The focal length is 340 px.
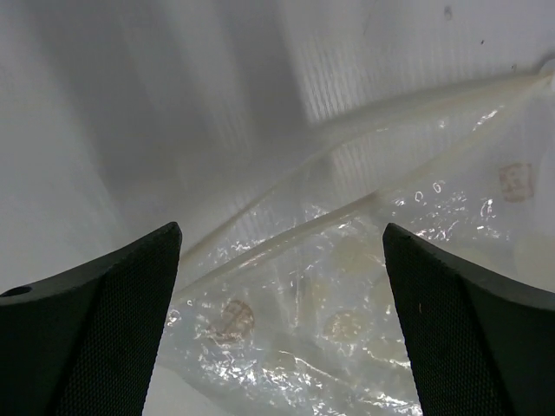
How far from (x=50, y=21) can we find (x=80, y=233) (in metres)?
0.113

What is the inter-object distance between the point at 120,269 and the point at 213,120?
0.357 feet

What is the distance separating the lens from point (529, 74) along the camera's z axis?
194 millimetres

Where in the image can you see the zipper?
[286, 238]

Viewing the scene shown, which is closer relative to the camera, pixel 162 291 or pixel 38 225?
pixel 162 291

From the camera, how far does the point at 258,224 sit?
0.213m

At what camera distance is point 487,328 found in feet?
0.231

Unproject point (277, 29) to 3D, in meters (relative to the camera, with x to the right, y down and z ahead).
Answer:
(0.005, -0.092, 0.174)

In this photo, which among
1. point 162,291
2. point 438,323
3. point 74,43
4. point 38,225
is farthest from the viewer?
point 38,225

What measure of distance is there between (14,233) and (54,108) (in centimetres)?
8.0

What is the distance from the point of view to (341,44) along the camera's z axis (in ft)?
0.594

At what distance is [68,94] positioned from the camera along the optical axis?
0.564ft

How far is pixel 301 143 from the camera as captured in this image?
198 millimetres

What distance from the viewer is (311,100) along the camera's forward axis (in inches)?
7.48

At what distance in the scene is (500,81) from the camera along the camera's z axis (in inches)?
7.70

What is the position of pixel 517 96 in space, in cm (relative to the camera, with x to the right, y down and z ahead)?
(15.5, -6.6, 19.8)

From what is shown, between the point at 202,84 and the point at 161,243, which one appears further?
the point at 202,84

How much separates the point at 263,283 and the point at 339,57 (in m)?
0.149
